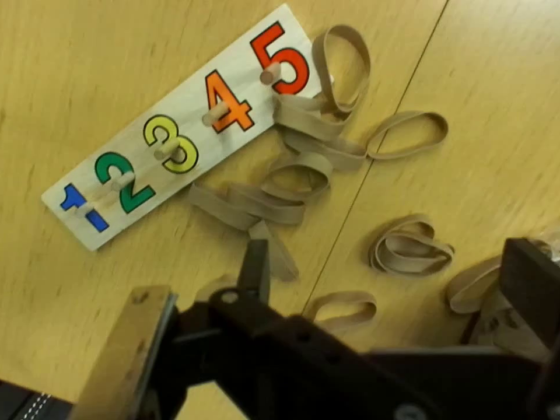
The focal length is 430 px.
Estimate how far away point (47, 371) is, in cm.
37.6
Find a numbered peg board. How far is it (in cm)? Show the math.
Location: (224, 82)
Edges: (161, 99), (213, 166)
Apparent span = √((213 - 161)² + (166 - 99)²) = 85 px
Real span ≈ 5.2 cm
Distance = focal length · real span / apparent span = 430 · 5.2 / 85 = 26.3 cm
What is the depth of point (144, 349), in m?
0.093
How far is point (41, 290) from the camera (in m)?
0.344
